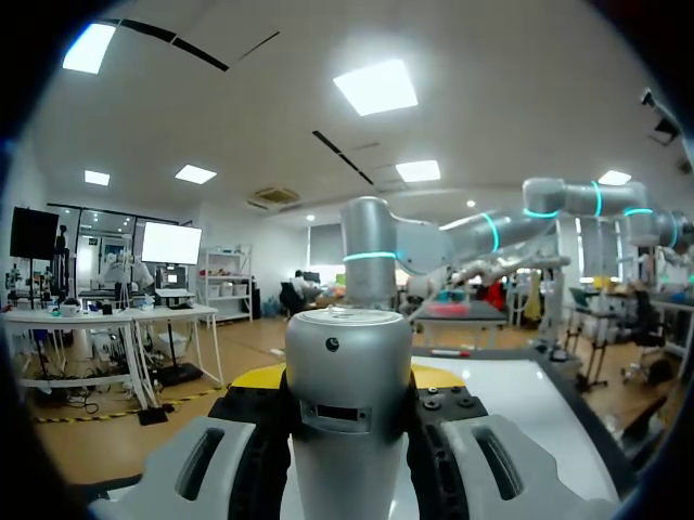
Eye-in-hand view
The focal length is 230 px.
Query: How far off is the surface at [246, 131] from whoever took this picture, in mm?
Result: 2086
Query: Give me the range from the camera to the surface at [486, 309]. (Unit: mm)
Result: 1808
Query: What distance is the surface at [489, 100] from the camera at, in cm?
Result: 144.0
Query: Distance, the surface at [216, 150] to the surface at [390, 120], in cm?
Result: 220.5
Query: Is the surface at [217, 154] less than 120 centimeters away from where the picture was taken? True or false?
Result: false
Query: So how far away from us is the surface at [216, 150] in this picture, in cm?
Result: 232.9
